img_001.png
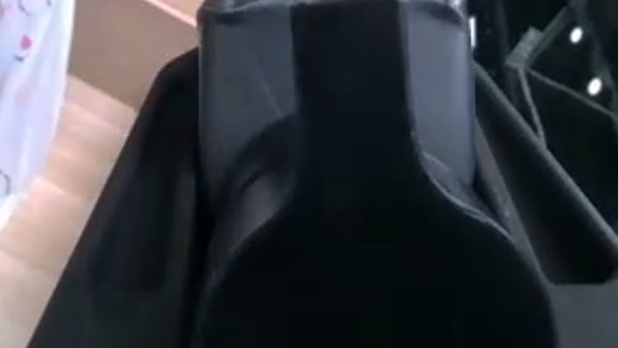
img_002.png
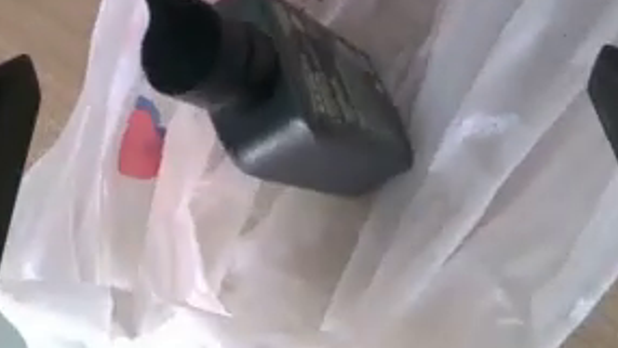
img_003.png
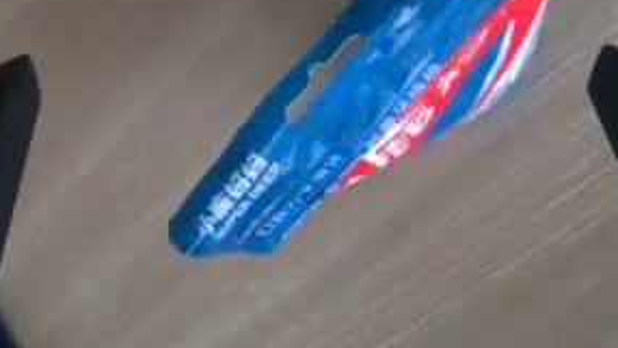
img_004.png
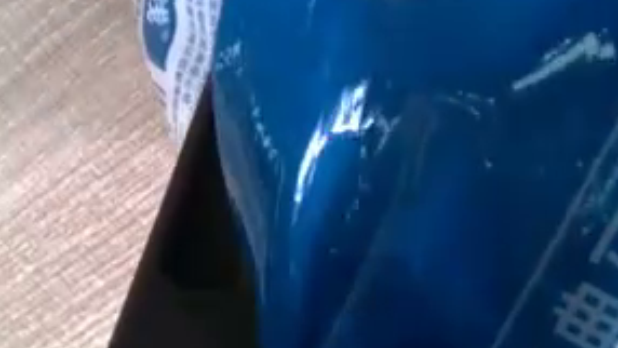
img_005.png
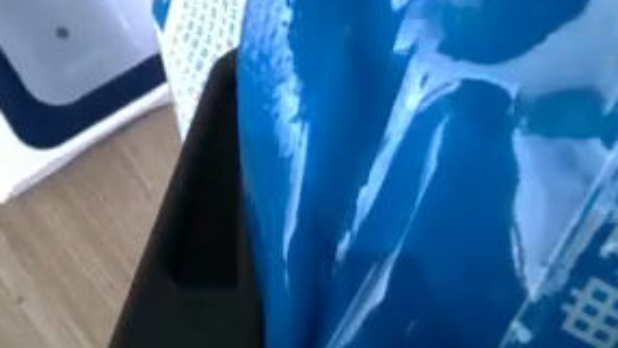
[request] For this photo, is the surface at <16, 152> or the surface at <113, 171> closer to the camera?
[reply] surface at <16, 152>
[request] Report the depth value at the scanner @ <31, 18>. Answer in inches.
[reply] 9.0
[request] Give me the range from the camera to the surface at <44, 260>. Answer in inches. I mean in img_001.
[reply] 25.4
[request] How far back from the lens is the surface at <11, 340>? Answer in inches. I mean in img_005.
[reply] 10.6
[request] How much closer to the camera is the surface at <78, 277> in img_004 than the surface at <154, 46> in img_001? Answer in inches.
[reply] 24.4
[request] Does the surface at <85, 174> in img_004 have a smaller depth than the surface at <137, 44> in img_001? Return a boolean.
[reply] true
